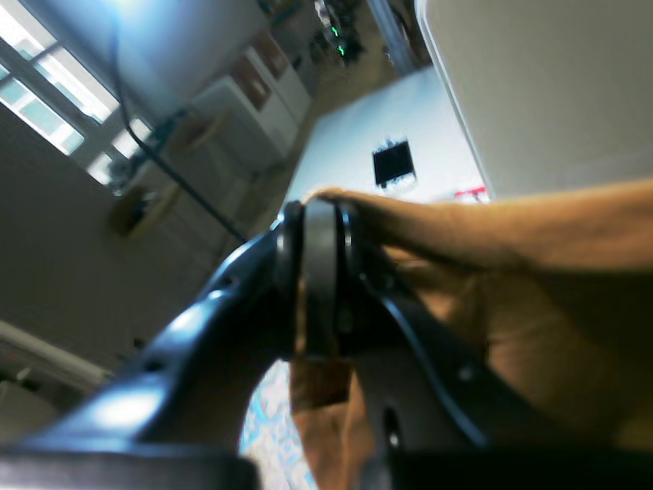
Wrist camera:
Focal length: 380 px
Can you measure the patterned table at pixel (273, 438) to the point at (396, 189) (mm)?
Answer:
approx 672mm
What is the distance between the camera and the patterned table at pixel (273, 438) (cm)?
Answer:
Maybe 67.4cm.
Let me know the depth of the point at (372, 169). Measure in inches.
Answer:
About 46.0in.
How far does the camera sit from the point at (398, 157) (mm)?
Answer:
Maybe 1126mm.
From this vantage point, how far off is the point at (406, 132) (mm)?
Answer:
Roughly 1208mm from the viewpoint.
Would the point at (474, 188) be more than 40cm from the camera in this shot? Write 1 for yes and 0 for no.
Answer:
1
